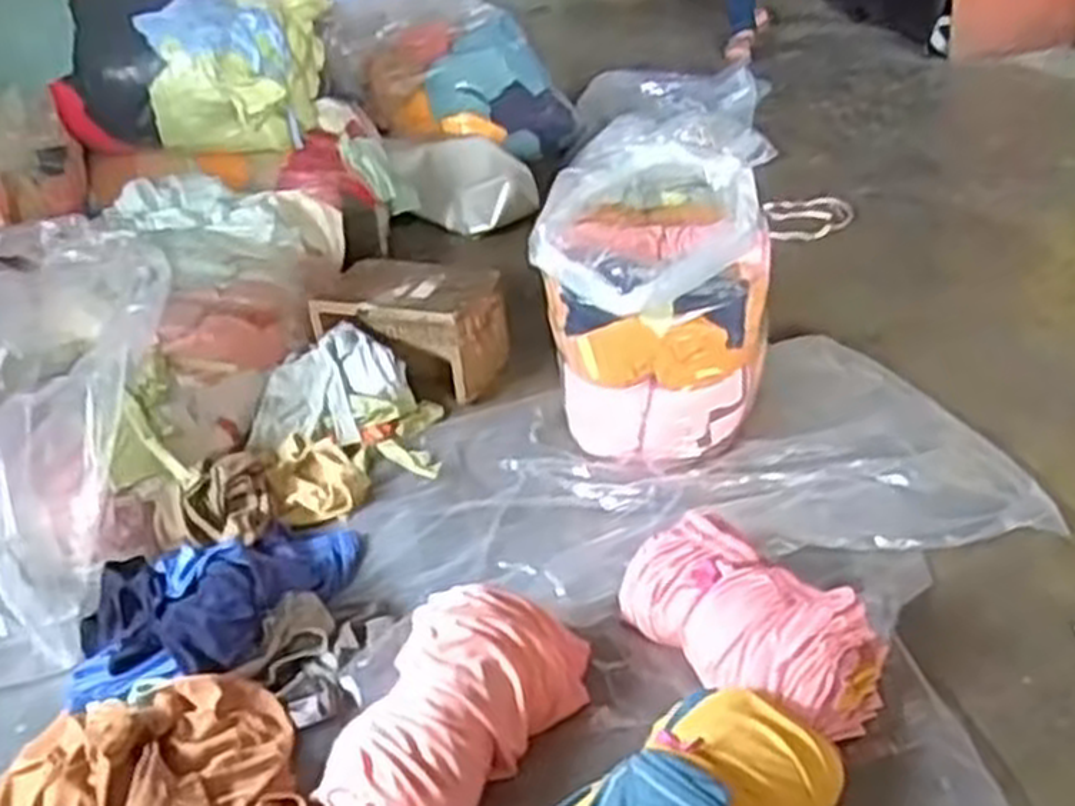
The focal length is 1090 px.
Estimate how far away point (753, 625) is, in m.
1.286
